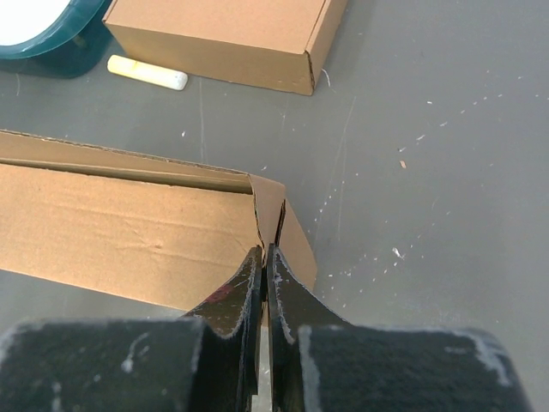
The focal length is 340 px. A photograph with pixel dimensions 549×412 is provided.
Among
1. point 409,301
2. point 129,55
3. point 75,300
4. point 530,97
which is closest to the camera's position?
point 409,301

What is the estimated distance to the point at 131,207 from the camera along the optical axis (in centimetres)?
19.3

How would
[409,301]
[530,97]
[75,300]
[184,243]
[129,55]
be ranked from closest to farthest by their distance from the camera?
1. [184,243]
2. [409,301]
3. [530,97]
4. [75,300]
5. [129,55]

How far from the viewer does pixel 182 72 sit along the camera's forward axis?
1.366 feet

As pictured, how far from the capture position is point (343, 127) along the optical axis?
0.363m

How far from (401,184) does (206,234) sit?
0.741 feet

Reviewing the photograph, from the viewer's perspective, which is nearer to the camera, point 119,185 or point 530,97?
point 119,185

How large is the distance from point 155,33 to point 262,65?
130mm

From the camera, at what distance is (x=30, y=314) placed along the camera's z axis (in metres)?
0.374

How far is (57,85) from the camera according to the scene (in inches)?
18.43

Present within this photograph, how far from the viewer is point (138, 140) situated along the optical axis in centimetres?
41.2

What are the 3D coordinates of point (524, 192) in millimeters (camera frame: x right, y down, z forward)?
(231, -15, 307)

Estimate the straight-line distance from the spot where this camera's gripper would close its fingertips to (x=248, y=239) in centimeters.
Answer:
2.8

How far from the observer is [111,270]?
0.179 metres

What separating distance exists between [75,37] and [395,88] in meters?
0.386

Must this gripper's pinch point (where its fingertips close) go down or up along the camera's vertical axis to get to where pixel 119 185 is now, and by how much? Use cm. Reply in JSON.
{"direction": "up", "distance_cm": 3.4}

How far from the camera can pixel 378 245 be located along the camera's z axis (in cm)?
32.0

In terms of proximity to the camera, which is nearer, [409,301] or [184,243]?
[184,243]

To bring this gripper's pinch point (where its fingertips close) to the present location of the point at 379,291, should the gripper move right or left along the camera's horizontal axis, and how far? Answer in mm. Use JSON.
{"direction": "right", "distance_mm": 100}

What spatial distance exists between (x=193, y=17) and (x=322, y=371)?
417 mm

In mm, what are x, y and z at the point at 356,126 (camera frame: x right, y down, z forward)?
(88, -88, 360)

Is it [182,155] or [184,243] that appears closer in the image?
[184,243]

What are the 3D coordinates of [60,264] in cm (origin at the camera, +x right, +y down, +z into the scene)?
(-11.9, 3.1, 18.4)

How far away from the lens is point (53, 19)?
425mm

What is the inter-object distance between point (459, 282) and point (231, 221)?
22.8cm

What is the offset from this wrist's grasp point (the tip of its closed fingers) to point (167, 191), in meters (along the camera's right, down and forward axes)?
(-0.058, -0.030, 0.046)

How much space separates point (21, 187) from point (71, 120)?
280 millimetres
